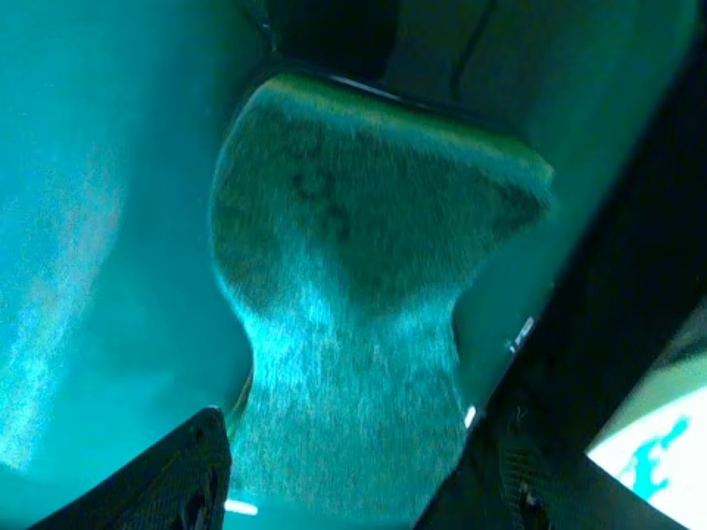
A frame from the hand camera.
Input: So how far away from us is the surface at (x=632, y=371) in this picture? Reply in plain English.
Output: The surface at (x=632, y=371) has a depth from the camera of 0.115 m.
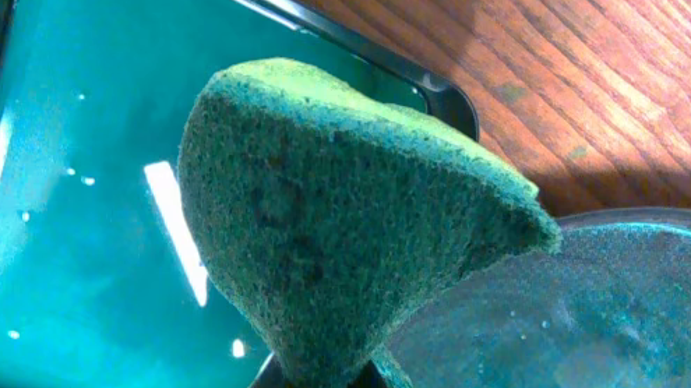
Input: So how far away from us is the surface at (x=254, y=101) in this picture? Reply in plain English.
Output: The surface at (x=254, y=101) has a depth from the camera of 0.078 m.
